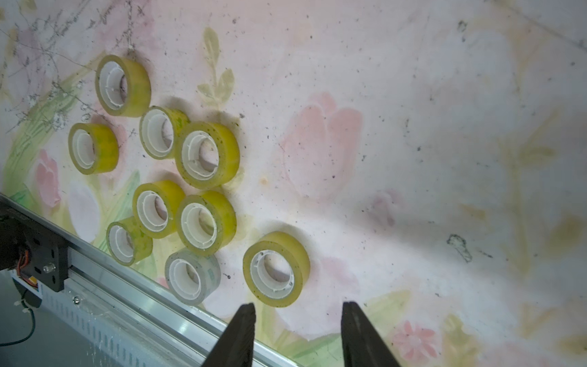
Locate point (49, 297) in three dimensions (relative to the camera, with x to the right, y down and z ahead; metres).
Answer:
(-0.337, 0.148, 0.318)

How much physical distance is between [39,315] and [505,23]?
23.21 inches

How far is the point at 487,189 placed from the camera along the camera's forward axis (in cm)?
12.7

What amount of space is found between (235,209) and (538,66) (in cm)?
20.1

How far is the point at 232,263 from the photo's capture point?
201 mm

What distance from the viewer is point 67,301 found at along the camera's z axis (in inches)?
11.94

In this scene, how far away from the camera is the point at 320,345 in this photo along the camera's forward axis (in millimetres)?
181

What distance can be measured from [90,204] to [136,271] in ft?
0.296

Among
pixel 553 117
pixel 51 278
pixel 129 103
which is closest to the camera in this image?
pixel 553 117

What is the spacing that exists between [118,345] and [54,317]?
13.3 centimetres

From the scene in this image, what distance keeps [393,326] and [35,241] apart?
42.5 centimetres

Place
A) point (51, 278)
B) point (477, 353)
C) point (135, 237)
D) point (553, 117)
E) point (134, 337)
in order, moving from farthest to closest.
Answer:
point (51, 278) > point (134, 337) > point (135, 237) > point (477, 353) > point (553, 117)

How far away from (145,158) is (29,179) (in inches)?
8.54

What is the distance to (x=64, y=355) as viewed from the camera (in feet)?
1.078

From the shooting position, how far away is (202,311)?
0.737 ft

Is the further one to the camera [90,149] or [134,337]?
[134,337]

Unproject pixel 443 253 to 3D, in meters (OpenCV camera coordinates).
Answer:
(0.092, 0.040, 0.140)

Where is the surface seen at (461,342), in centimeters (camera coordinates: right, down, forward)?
(10.6, 9.4, 14.3)

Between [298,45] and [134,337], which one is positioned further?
[134,337]

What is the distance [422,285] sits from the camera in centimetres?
14.7

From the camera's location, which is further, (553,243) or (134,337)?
(134,337)

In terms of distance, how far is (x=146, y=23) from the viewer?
0.194 m

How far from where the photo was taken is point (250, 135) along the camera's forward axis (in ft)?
0.576
